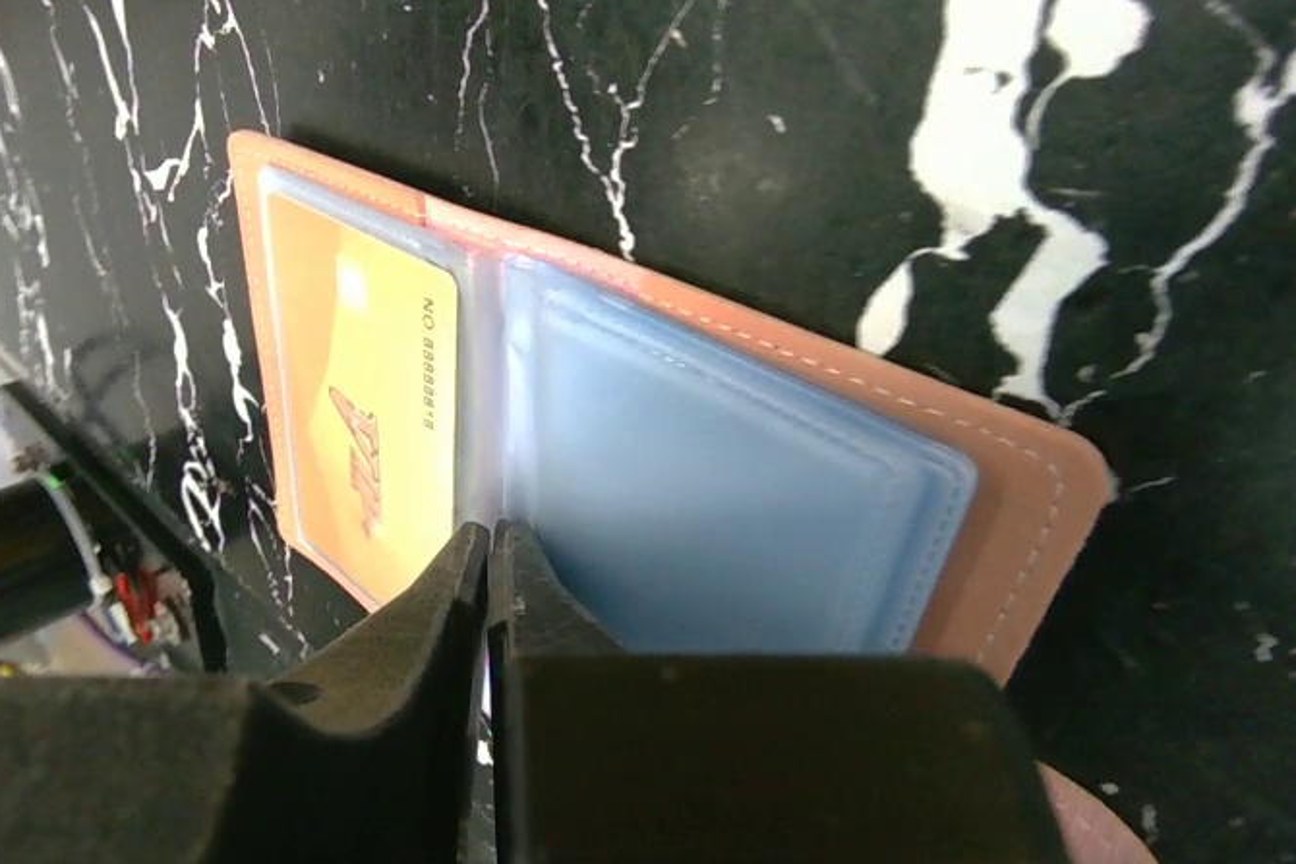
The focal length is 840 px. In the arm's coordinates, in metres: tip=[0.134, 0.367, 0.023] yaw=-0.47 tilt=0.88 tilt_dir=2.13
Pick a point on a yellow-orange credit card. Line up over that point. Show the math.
Yellow-orange credit card: at (362, 300)
Where the gripper would land: (522, 520)
Offset right in the picture ≈ -0.032 m
Offset up in the picture ≈ 0.038 m
Picture right, in the arm's axes = (cos(yaw), sin(yaw)) = (cos(-0.47), sin(-0.47)) = (0.892, -0.453)
Picture up, in the arm's axes = (-sin(yaw), cos(yaw)) = (0.453, 0.892)
Move = offset right × picture right + offset up × picture up = -0.032 × (0.892, -0.453) + 0.038 × (0.453, 0.892) = (-0.011, 0.048) m
Target = tip + move = (0.134, 0.367) + (-0.011, 0.048) = (0.123, 0.415) m
Distance to move = √((-0.011)² + 0.048²) = 0.049 m
Lined up before the move (within 0.02 m)? 0.049 ≥ 0.02, so no
